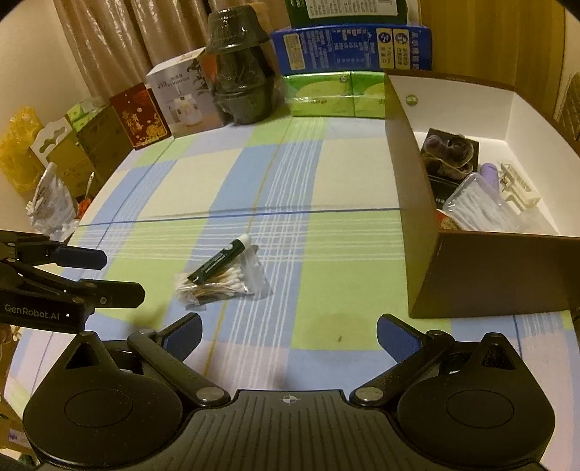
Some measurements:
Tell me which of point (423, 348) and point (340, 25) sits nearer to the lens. point (423, 348)
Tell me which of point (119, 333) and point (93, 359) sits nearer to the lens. point (93, 359)
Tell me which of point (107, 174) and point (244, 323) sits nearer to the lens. point (244, 323)
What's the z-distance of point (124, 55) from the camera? 109.8 cm
